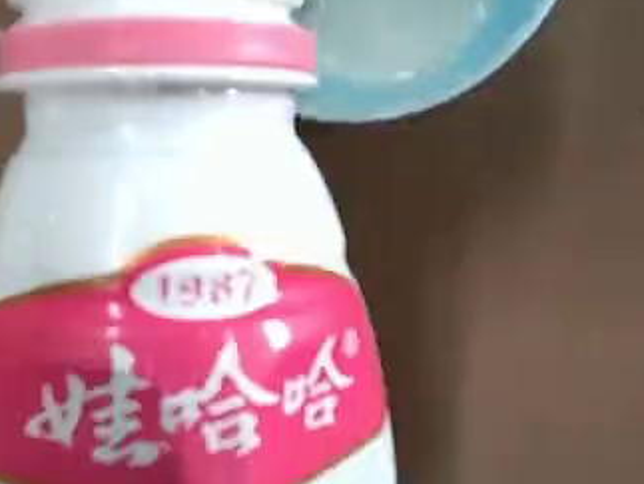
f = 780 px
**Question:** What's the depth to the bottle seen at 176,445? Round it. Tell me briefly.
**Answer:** Estimated at 7 cm.

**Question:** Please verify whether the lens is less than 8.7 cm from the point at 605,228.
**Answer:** no

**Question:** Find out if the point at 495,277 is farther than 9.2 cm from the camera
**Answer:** yes

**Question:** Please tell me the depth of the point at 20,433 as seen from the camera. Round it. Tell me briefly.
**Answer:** Around 7 cm.

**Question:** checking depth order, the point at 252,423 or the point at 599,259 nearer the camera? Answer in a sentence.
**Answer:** It looks like the point at 252,423 is nearer.

